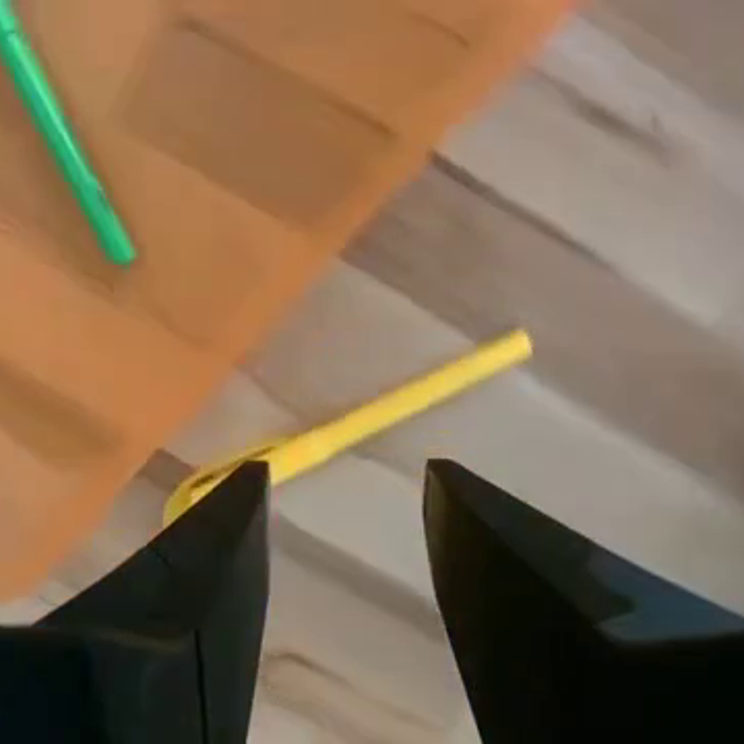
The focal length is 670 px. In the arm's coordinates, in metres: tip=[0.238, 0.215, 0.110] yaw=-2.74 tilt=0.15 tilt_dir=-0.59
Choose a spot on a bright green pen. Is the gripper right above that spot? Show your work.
Bright green pen: at (27, 69)
Spot straight below the gripper: (355, 345)
Offset right in the image ≈ -0.103 m
Offset up in the image ≈ 0.087 m
Image right, in the arm's axes = (cos(yaw), sin(yaw)) = (cos(-2.74), sin(-2.74)) = (-0.920, -0.391)
Image up, in the arm's axes = (-sin(yaw), cos(yaw)) = (0.391, -0.920)
Move = offset right × image right + offset up × image up = -0.103 × (-0.920, -0.391) + 0.087 × (0.391, -0.920) = (0.129, -0.040) m
Target = tip + move = (0.238, 0.215) + (0.129, -0.040) = (0.367, 0.175) m
Distance to move = √(0.129² + (-0.040)²) = 0.135 m
Lined up (within 0.02 m)? 0.135 ≥ 0.02, so no
